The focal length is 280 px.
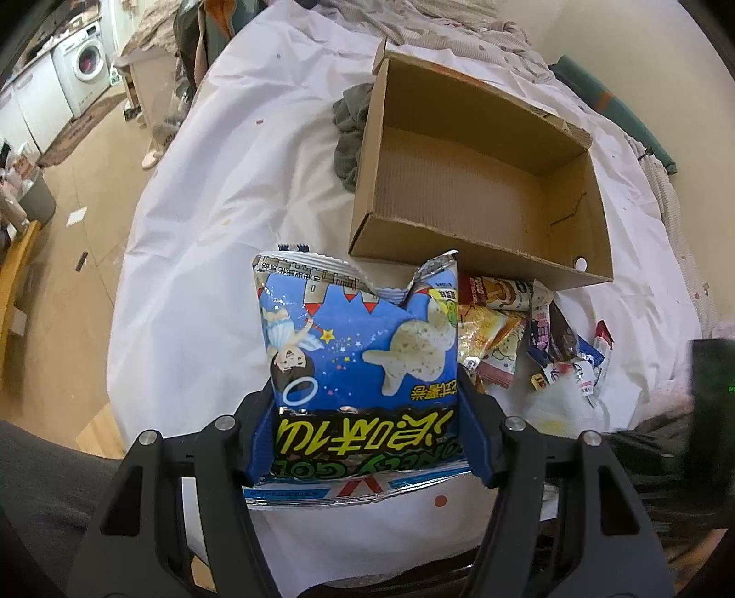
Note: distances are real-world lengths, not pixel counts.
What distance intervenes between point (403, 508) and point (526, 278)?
9.70 inches

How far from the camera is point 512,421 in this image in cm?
7.3

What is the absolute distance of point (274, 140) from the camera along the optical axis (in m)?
0.301

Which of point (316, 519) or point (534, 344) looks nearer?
point (316, 519)

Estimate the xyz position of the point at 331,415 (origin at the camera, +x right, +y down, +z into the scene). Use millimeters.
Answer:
(-12, 38, 83)

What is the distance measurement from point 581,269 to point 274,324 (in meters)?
0.353

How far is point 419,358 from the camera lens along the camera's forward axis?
0.090 meters

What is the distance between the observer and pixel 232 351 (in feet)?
0.676

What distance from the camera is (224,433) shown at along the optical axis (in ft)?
0.217

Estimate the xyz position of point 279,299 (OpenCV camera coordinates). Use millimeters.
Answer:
(-30, 1, 90)

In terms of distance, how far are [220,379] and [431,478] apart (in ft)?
0.577

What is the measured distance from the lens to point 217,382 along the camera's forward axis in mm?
193

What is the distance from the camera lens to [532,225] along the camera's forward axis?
32.8 centimetres

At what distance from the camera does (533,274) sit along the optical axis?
0.803 ft

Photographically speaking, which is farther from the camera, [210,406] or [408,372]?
[210,406]

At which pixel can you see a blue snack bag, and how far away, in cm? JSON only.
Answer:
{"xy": [359, 341], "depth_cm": 8.8}

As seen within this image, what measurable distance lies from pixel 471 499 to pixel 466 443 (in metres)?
0.170

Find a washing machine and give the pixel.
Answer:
[87, 60]

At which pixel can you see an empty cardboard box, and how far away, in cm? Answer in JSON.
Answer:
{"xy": [593, 221], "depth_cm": 25.6}

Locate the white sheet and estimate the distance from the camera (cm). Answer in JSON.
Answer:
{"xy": [230, 184], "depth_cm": 27.1}

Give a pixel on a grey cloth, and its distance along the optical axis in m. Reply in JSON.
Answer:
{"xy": [354, 134], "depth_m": 0.310}

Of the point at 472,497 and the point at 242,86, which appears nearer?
the point at 472,497
